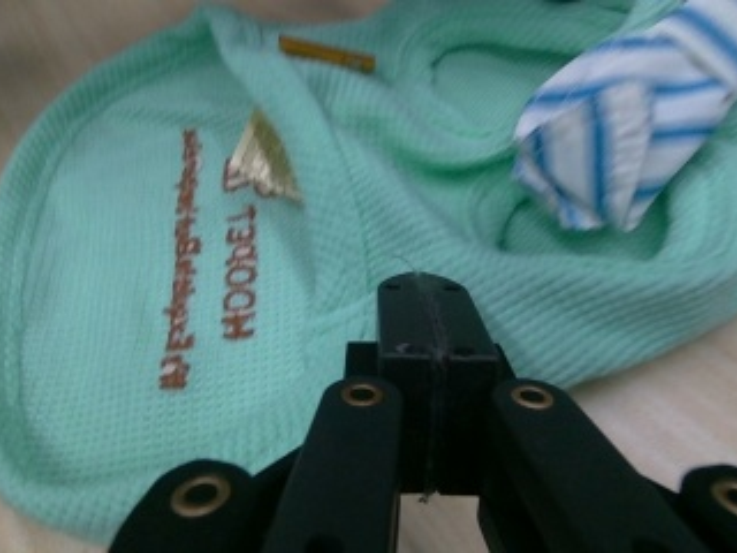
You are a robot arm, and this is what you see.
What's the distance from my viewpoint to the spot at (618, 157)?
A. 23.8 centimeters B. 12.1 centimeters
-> B
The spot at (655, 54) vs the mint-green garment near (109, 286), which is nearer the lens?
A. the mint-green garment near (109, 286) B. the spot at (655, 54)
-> B
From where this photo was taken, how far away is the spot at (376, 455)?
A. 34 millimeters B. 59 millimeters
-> B
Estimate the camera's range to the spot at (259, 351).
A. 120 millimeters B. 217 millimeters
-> A
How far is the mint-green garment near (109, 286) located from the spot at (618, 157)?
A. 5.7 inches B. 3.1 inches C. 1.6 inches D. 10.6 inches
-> A
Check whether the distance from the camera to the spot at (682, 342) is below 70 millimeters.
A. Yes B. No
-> B
